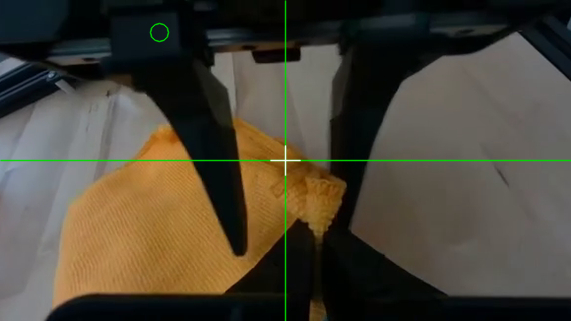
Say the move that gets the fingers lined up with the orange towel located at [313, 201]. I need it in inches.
Left 0.1 inches, then up 0.5 inches
